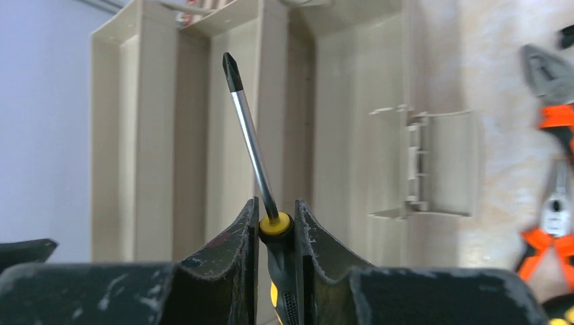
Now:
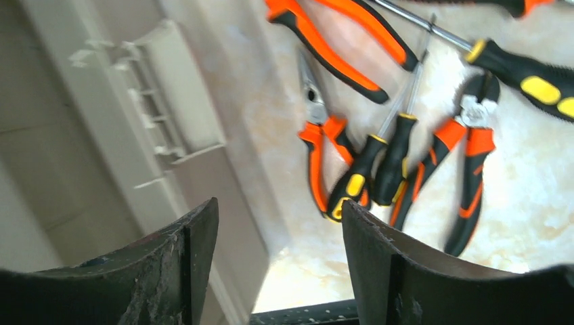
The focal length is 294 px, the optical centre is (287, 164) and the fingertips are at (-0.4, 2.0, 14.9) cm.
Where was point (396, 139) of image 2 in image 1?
out of view
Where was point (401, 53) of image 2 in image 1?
out of view
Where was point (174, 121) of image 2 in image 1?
[430, 180]
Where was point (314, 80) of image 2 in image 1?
[566, 193]
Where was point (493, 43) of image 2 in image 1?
out of view
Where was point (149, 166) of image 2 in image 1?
[399, 208]
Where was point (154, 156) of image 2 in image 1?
[404, 202]
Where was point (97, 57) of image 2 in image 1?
[399, 117]
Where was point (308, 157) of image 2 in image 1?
[522, 257]
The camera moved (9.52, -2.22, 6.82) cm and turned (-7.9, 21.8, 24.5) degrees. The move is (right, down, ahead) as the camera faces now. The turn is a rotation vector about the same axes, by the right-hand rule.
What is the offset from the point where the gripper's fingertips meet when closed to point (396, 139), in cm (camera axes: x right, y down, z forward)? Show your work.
In image 1: out of view, so can't triangulate
Depth by eye ≈ 24.5 cm
Right of the camera = (x − centre x) × depth ÷ focal length = (396 − 287) × 24.5 ÷ 294 = 9.1 cm
Down from the camera = (y − centre y) × depth ÷ focal length = (139 − 164) × 24.5 ÷ 294 = -2.1 cm
From the fingertips = (right, down, depth) − fingertips = (9.1, -2.1, 24.5) − (-0.4, 2.0, 14.9) = (9.5, -4.1, 9.6) cm
Would closing now pinch that exact spot? no
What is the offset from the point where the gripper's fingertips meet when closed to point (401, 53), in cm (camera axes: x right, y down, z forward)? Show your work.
In image 1: out of view, so can't triangulate
Depth by eye ≈ 22.6 cm
Right of the camera = (x − centre x) × depth ÷ focal length = (401 − 287) × 22.6 ÷ 294 = 8.8 cm
Down from the camera = (y − centre y) × depth ÷ focal length = (53 − 164) × 22.6 ÷ 294 = -8.5 cm
From the fingertips = (right, down, depth) − fingertips = (8.8, -8.5, 22.6) − (-0.4, 2.0, 14.9) = (9.2, -10.5, 7.7) cm
Would closing now pinch that exact spot? no
